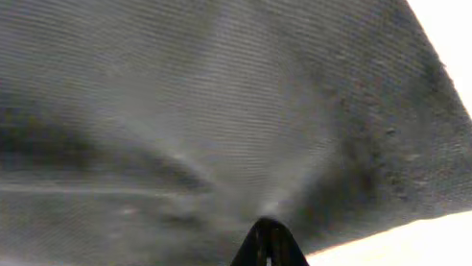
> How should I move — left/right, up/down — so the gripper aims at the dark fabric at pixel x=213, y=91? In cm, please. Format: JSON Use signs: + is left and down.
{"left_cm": 2, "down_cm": -5}
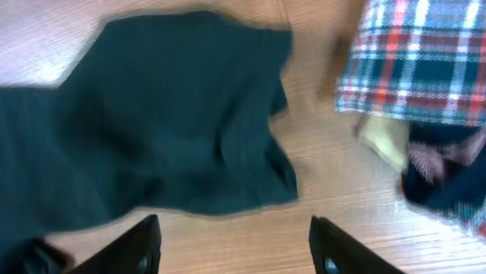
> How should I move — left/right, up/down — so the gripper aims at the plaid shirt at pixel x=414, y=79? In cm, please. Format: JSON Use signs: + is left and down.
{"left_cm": -11, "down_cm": -4}
